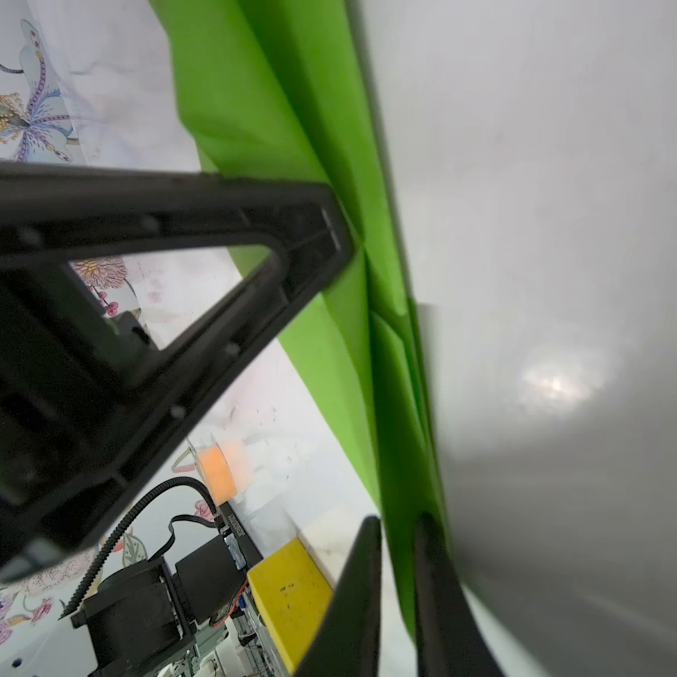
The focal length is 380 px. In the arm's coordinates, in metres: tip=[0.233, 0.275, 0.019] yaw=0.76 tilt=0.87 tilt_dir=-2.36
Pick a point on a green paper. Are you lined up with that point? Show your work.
Green paper: at (361, 334)
Going straight down, the gripper lands at: (394, 534)
Error right in the picture ≈ -0.012 m
Error up in the picture ≈ 0.049 m
Picture right, in the arm's axes = (cos(yaw), sin(yaw)) = (cos(0.76), sin(0.76)) = (0.725, 0.689)
Picture up, in the arm's axes = (-sin(yaw), cos(yaw)) = (-0.689, 0.725)
Move = error right × picture right + error up × picture up = -0.012 × (0.725, 0.689) + 0.049 × (-0.689, 0.725) = (-0.042, 0.027) m
New position = tip + move = (0.233, 0.275) + (-0.042, 0.027) = (0.191, 0.302) m
Length of the move = √((-0.042)² + 0.027²) = 0.050 m
Lined up (within 0.02 m)? 0.050 ≥ 0.02, so no
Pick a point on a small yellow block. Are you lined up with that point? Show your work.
Small yellow block: at (290, 588)
Going straight down, the gripper lands at: (394, 534)
Error right in the picture ≈ -0.073 m
Error up in the picture ≈ -0.113 m
Picture right, in the arm's axes = (cos(yaw), sin(yaw)) = (cos(0.76), sin(0.76)) = (0.725, 0.689)
Picture up, in the arm's axes = (-sin(yaw), cos(yaw)) = (-0.689, 0.725)
Move = error right × picture right + error up × picture up = -0.073 × (0.725, 0.689) + (-0.113) × (-0.689, 0.725) = (0.025, -0.132) m
New position = tip + move = (0.233, 0.275) + (0.025, -0.132) = (0.258, 0.143) m
Length of the move = √(0.025² + (-0.132)²) = 0.134 m
Lined up (within 0.02 m)? 0.134 ≥ 0.02, so no
